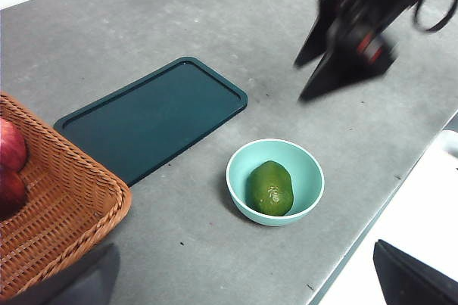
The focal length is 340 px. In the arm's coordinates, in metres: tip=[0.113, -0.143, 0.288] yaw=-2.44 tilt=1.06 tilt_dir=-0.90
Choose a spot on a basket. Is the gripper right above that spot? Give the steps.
Basket: pixel (53, 206)
Spot straight below the gripper: below the picture
Gap right in the picture ≈ -0.226 m
Gap up in the picture ≈ 0.180 m
Picture right, in the arm's axes = (cos(yaw), sin(yaw)) = (cos(-2.44), sin(-2.44)) = (-0.764, -0.645)
Picture up, in the arm's axes = (-sin(yaw), cos(yaw)) = (0.645, -0.764)
Move = gap right × picture right + gap up × picture up = -0.226 × (-0.764, -0.645) + 0.180 × (0.645, -0.764) = (0.289, 0.008) m
Goal = tip + move = (0.113, -0.143) + (0.289, 0.008) = (0.402, -0.135) m
Length of the move = √(0.289² + 0.008²) = 0.289 m
Lined up (within 0.02 m)? 0.289 ≥ 0.02, so no
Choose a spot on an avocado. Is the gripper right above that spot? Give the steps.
Avocado: pixel (270, 188)
Spot straight below the gripper: below the picture
Gap right in the picture ≈ 0.038 m
Gap up in the picture ≈ 0.195 m
Picture right, in the arm's axes = (cos(yaw), sin(yaw)) = (cos(-2.44), sin(-2.44)) = (-0.764, -0.645)
Picture up, in the arm's axes = (-sin(yaw), cos(yaw)) = (0.645, -0.764)
Move = gap right × picture right + gap up × picture up = 0.038 × (-0.764, -0.645) + 0.195 × (0.645, -0.764) = (0.097, -0.173) m
Goal = tip + move = (0.113, -0.143) + (0.097, -0.173) = (0.210, -0.316) m
Length of the move = √(0.097² + (-0.173)²) = 0.198 m
Lined up (within 0.02 m)? 0.198 ≥ 0.02, so no
